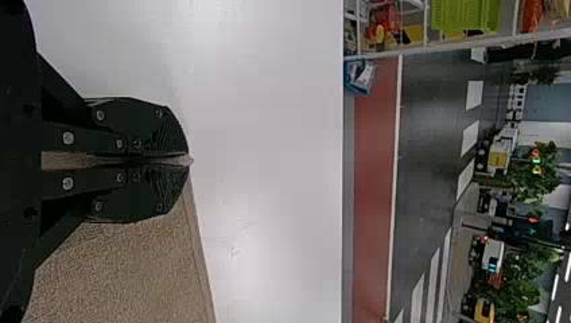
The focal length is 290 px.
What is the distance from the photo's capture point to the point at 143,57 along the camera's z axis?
188 mm

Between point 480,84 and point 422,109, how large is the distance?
170.65 inches

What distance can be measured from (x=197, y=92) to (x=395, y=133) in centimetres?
285.8

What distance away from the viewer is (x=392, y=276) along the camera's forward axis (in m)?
3.309

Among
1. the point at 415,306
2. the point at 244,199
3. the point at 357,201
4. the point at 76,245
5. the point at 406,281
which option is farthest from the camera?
the point at 415,306

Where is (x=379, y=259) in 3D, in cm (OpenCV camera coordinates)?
(93.6, 99.2, 291.4)

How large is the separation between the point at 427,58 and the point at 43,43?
3.846 m

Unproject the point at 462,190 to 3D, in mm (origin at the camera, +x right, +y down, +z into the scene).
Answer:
(3894, 666, 6380)

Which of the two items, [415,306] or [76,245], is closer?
[76,245]

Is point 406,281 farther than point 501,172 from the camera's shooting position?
No

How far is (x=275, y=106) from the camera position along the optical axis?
28.8 cm

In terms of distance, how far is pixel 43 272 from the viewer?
6.35 inches

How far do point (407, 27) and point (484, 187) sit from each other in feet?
24.711

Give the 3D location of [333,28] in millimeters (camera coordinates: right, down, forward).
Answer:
(57, -157, 346)

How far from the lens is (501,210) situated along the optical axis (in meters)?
7.675

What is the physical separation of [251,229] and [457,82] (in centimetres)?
542.7

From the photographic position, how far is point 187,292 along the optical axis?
9.35 inches

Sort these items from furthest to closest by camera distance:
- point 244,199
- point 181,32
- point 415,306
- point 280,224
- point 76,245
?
point 415,306 → point 280,224 → point 244,199 → point 181,32 → point 76,245

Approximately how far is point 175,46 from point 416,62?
338.2cm

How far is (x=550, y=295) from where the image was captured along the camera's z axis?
885.3 centimetres

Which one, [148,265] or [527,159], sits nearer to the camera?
[148,265]

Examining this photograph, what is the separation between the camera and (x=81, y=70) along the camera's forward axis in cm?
16.4

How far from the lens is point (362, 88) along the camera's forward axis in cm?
193.1
